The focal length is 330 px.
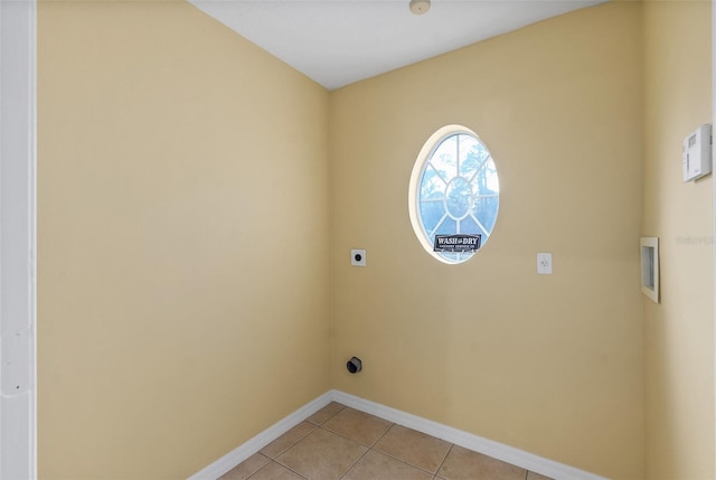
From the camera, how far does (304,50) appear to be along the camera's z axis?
216 centimetres

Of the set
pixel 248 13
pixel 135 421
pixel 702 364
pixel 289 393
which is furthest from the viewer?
pixel 289 393

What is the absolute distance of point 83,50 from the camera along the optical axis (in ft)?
4.46

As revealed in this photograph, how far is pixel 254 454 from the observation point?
2.03m

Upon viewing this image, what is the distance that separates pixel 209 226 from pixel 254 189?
0.39 metres

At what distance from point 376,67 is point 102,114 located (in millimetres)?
1692

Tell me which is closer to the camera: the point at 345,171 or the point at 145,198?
the point at 145,198

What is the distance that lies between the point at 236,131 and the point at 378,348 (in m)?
1.77

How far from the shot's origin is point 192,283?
175cm

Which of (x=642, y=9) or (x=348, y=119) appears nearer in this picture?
(x=642, y=9)

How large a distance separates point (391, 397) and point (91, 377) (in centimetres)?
180

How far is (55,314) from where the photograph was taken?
1.28m

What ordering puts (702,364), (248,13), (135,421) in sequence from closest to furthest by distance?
(702,364) < (135,421) < (248,13)

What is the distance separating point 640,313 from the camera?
1653 millimetres

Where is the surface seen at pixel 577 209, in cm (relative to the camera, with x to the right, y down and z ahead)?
(118, -16, 178)

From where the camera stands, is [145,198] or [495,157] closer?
[145,198]

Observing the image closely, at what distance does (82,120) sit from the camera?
1.35 m

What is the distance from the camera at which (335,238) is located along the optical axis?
8.87 feet

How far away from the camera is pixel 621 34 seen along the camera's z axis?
1.67 meters

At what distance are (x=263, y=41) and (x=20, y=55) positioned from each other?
1500 mm

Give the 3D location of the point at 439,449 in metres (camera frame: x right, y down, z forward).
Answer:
(0.51, 1.31, 2.08)

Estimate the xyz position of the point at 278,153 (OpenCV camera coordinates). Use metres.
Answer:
(-0.54, -0.59, 2.26)

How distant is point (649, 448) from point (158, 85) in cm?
291
